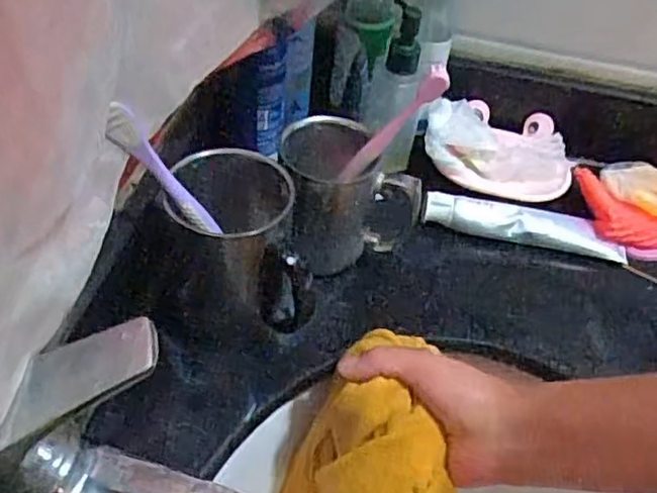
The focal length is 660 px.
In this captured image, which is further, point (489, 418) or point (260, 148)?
point (260, 148)

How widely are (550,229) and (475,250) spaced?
0.224ft

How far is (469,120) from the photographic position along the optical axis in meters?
0.625

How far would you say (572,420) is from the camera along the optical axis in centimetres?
38.0

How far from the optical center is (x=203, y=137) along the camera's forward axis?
1.661 ft

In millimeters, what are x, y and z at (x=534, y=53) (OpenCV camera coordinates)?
(198, -186, 637)

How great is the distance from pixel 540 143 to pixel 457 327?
22.5 cm

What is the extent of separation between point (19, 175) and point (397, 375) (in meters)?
0.246

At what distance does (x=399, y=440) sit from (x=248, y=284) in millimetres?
146

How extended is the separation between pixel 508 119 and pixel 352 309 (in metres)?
0.293

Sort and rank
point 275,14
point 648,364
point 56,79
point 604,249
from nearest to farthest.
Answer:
1. point 56,79
2. point 275,14
3. point 648,364
4. point 604,249

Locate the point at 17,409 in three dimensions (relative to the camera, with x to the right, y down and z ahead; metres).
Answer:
(-0.130, 0.068, 0.277)

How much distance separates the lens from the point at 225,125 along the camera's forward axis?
20.81 inches

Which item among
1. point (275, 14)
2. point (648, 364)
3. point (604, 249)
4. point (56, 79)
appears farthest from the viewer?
point (604, 249)

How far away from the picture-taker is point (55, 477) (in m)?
0.306

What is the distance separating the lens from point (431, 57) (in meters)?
0.594

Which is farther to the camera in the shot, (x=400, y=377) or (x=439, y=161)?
(x=439, y=161)

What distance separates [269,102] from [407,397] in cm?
26.9

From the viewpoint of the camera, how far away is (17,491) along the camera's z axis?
29.6 centimetres

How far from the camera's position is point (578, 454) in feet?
1.244

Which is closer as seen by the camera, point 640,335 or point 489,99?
point 640,335

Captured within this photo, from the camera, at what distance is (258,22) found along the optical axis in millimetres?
440

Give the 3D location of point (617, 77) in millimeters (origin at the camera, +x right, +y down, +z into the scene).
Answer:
(275, -162, 631)
